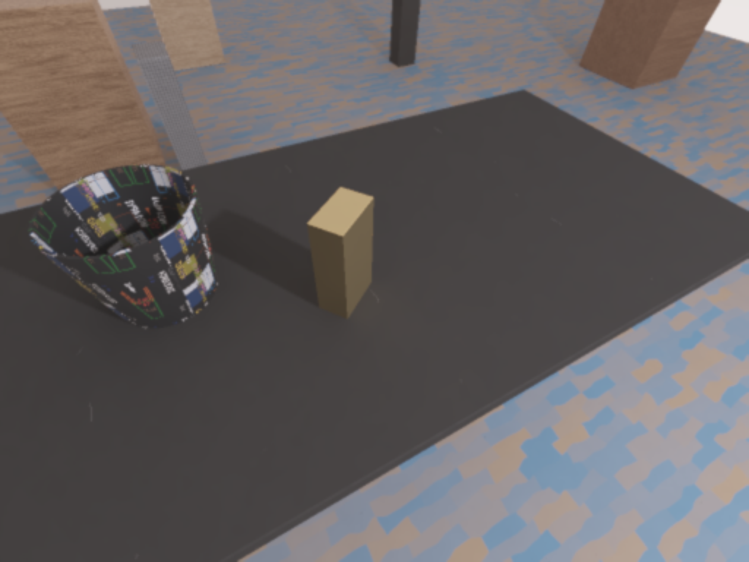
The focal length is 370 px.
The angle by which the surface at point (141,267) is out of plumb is 6 deg.
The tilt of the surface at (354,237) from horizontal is 90 deg.
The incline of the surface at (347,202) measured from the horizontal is 0 deg.
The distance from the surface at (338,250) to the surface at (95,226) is 301 mm.
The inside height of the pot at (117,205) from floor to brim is 133 mm.
